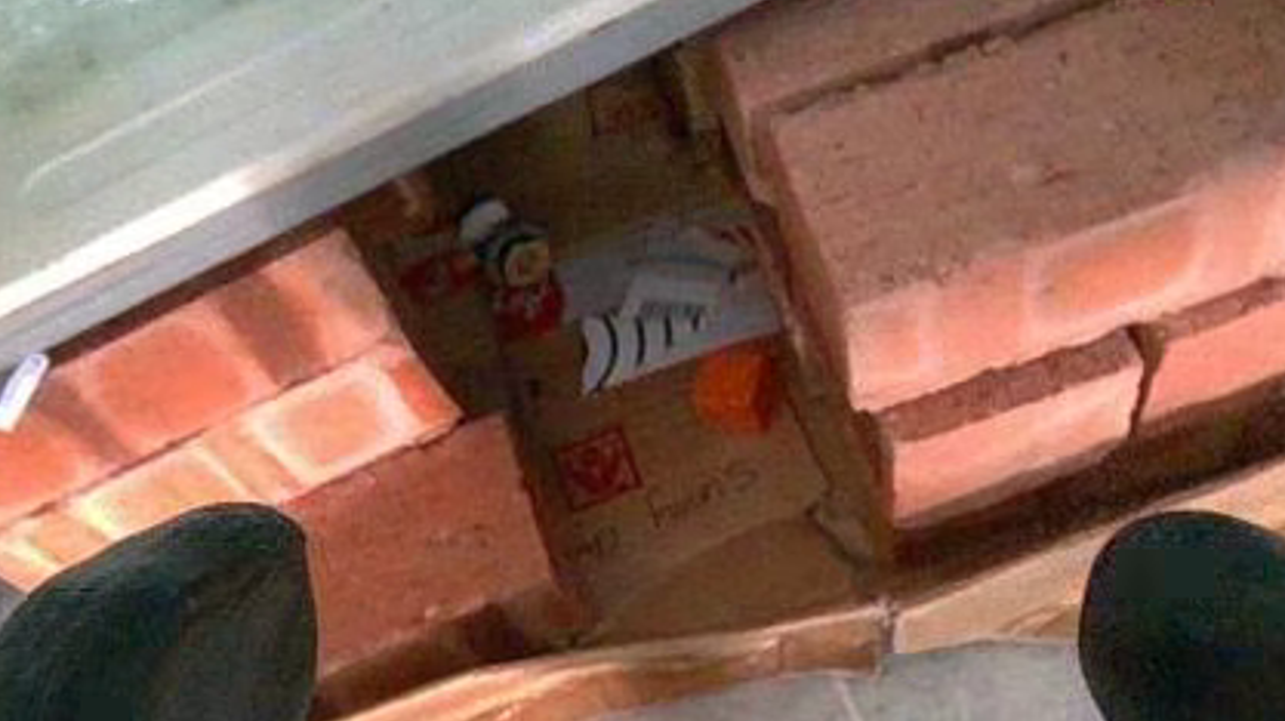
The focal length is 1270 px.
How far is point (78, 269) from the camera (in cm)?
39.8
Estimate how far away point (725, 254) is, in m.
0.63
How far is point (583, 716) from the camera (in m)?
0.53
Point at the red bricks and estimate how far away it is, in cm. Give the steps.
Position in the image: (1086, 158)
Edges: (1090, 10), (1187, 305)
Size in pixels = sqrt((1187 - 1090)^2 + (305 - 10)^2) = 311 px
Physical size: about 9.9 cm
Distance from the camera = focal length * physical size / size in pixels = 1270 * 9.9 / 311 = 40.4 cm
